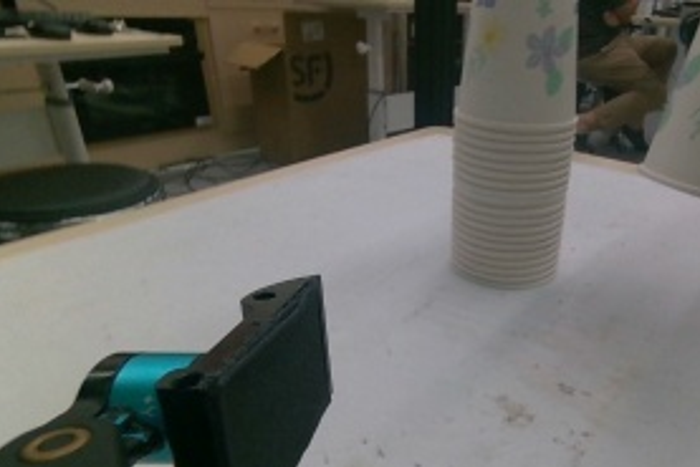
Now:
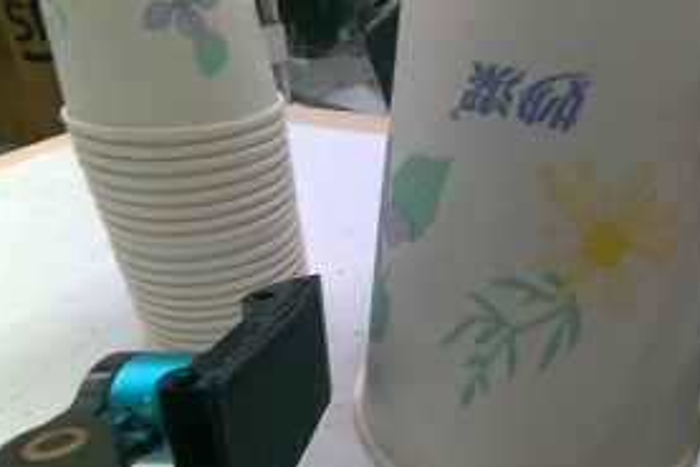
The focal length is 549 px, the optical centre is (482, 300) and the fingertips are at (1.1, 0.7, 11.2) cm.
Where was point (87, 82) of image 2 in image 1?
[483, 93]
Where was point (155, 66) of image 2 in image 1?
[524, 88]
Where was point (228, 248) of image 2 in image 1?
[530, 205]
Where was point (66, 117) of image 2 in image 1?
[459, 113]
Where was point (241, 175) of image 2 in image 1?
[549, 158]
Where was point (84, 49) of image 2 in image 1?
[489, 76]
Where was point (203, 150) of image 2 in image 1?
[534, 140]
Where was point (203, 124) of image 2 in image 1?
[538, 124]
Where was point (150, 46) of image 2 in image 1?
[525, 77]
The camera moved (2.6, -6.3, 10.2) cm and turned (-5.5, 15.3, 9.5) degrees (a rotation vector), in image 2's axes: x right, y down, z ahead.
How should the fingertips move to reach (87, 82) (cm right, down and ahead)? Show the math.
Match in image 1: (483, 93)
Lens distortion: small
Corrected for the turn = (483, 93) rotated by (5.5, -15.3, -9.5) degrees = (287, 35)
Disparity in x = 287 - 87 = 200 px
Pixels from centre = 287 - 482 = -195 px
Depth = (focal length · move right - pixels from centre · move ahead) / disparity = (549 · 2.6 - (-195) · 10.2) / 200 = (1427.4 - (-1989)) / 200 = 3416.4 / 200 = 17.1 cm
Right of the camera ≈ -12.5 cm
Down from the camera ≈ -6.9 cm
From the fingertips = (right, down, depth) - fingertips = (-12.5, -6.9, 17.1) - (1.1, 0.7, 11.2) = (-13.6, -7.6, 5.9) cm
Would the fingertips close on that exact spot? no
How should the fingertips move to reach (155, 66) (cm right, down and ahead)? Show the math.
Match in image 1: (524, 88)
Lens distortion: small
Corrected for the turn = (524, 88) rotated by (5.5, -15.3, -9.5) degrees = (332, 27)
Disparity in x = 332 - 155 = 177 px
Pixels from centre = 332 - 482 = -150 px
Depth = (focal length · move right - pixels from centre · move ahead) / disparity = (549 · 2.6 - (-150) · 10.2) / 177 = (1427.4 - (-1530)) / 177 = 2957.4 / 177 = 16.7 cm
Right of the camera ≈ -10.1 cm
Down from the camera ≈ -7.2 cm
From the fingertips = (right, down, depth) - fingertips = (-10.1, -7.2, 16.7) - (1.1, 0.7, 11.2) = (-11.2, -7.9, 5.5) cm
Would the fingertips close on that exact spot? no
